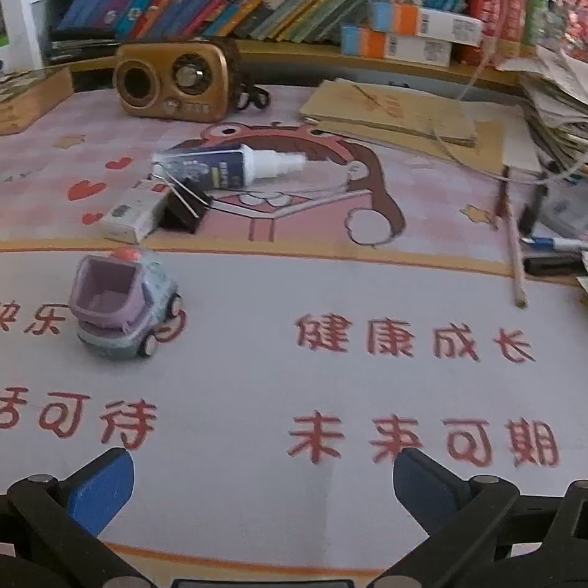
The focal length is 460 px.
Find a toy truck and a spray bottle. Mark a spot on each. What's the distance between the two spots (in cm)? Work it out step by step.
Toy truck: at (124, 317), depth ≈ 21.1 cm
Spray bottle: at (230, 168), depth ≈ 32.0 cm
Difference across the image ≈ 12.3 cm
Depth difference = 32.0 - 21.1 = 10.9 cm
Straight-line distance = √(difference across the image² + depth difference²) = √(12.3² + 10.9²) = 16.4 cm
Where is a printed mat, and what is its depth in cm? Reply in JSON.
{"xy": [340, 317], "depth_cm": 25.0}
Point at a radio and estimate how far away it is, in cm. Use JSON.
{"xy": [173, 78], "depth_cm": 40.1}
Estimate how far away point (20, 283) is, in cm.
27.6
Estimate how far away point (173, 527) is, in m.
0.176
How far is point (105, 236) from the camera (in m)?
0.300
